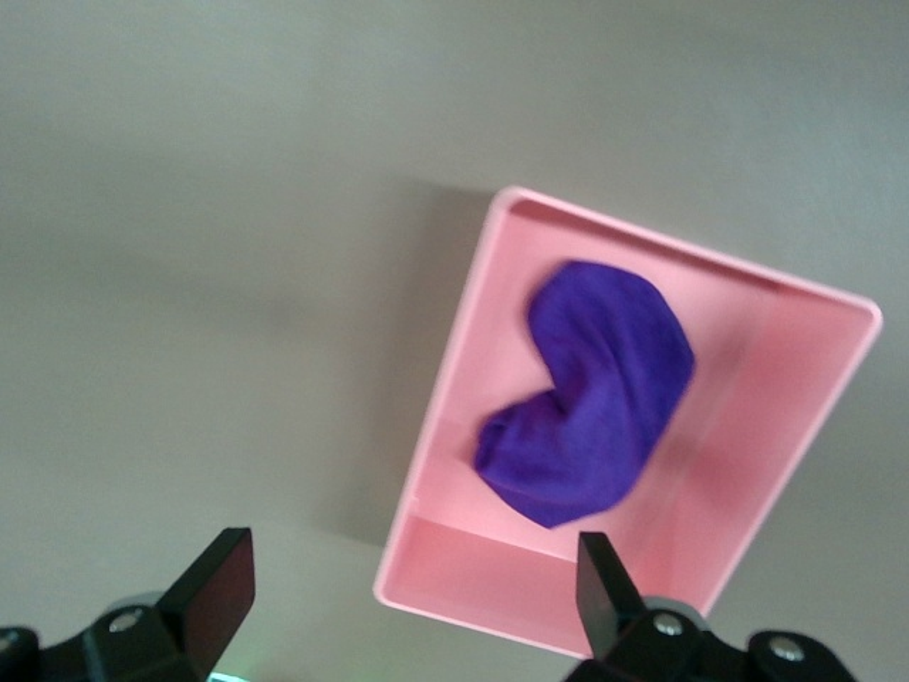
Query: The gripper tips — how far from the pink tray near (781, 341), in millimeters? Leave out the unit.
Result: 353
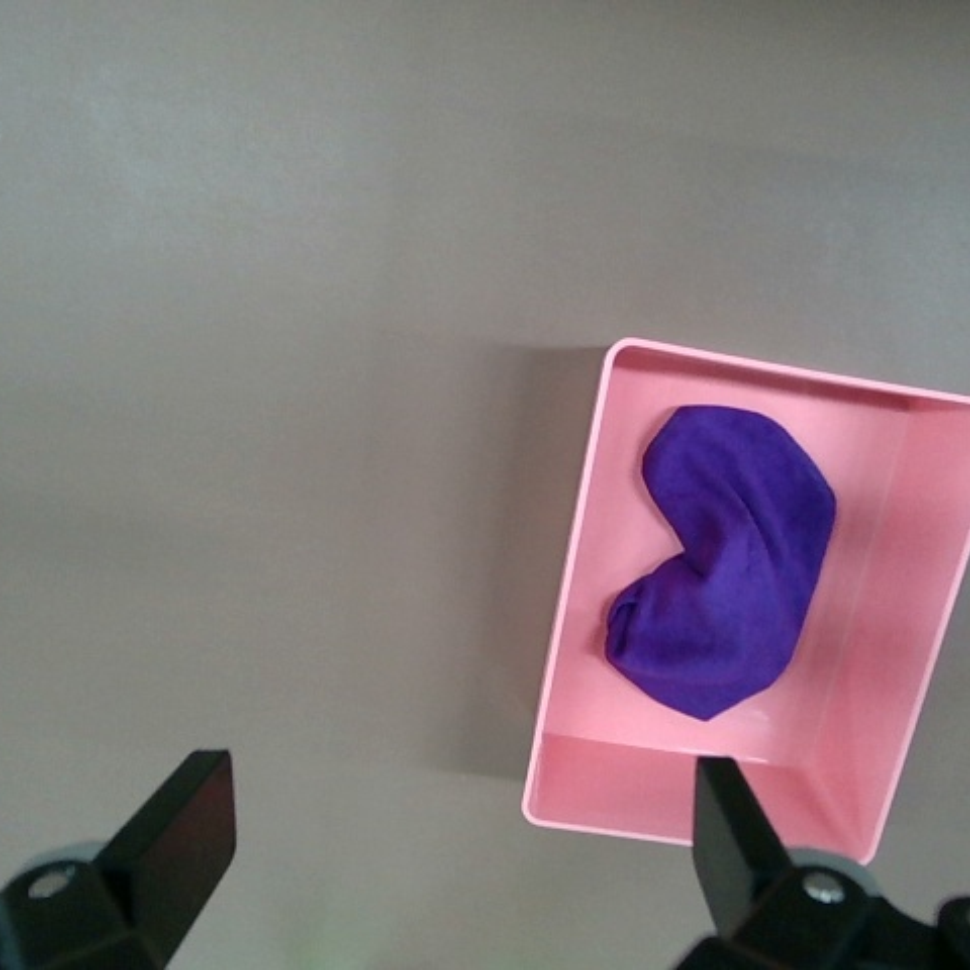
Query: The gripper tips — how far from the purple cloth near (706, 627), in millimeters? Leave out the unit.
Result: 410
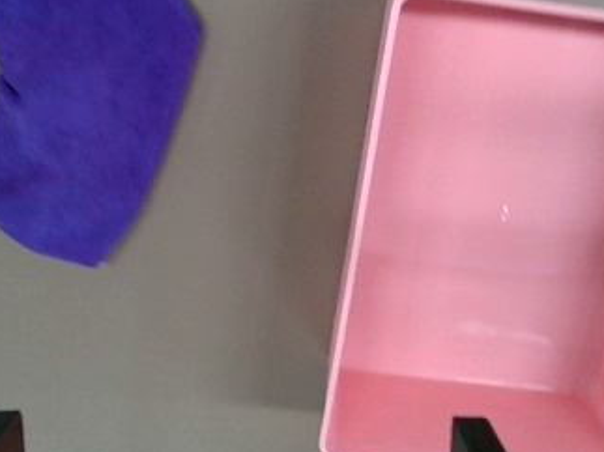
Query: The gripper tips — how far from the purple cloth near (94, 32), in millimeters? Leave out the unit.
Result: 391
